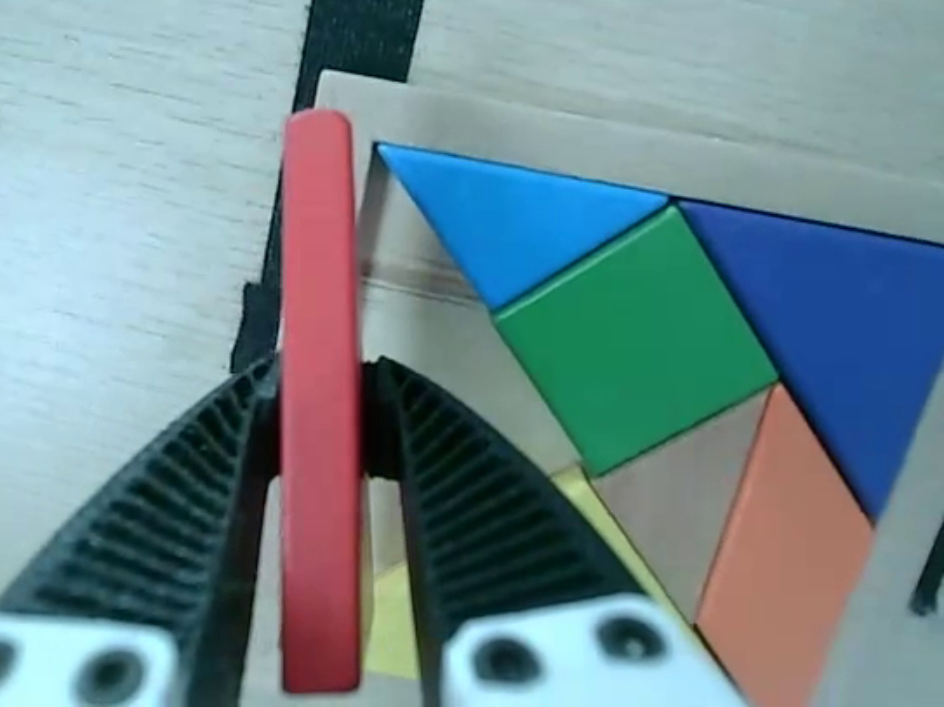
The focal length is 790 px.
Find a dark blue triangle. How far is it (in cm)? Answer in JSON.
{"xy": [840, 310], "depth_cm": 13.1}
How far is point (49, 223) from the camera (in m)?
0.152
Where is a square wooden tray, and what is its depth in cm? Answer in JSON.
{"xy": [562, 141], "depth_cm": 13.4}
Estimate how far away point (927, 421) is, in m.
0.134
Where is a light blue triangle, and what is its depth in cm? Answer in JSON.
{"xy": [501, 212], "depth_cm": 13.5}
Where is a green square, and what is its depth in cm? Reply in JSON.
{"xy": [631, 332], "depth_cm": 13.5}
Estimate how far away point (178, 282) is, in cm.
15.1
